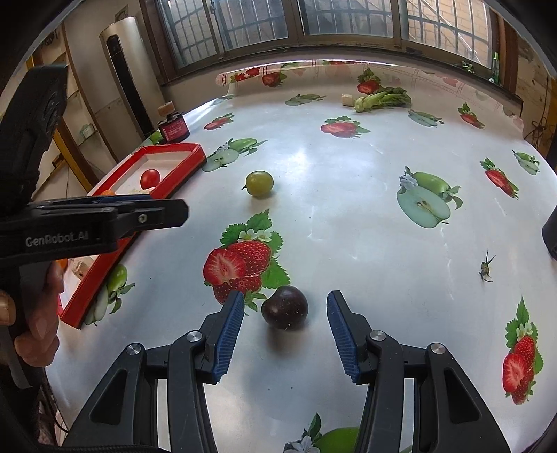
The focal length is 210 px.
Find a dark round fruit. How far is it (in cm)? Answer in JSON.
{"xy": [285, 310], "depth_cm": 11.9}
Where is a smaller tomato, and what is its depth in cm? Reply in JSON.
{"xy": [151, 176], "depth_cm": 25.2}
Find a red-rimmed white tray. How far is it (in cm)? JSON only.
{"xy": [122, 183], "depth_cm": 32.2}
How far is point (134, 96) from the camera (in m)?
1.168
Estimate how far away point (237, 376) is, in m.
0.117
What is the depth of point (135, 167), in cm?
34.0
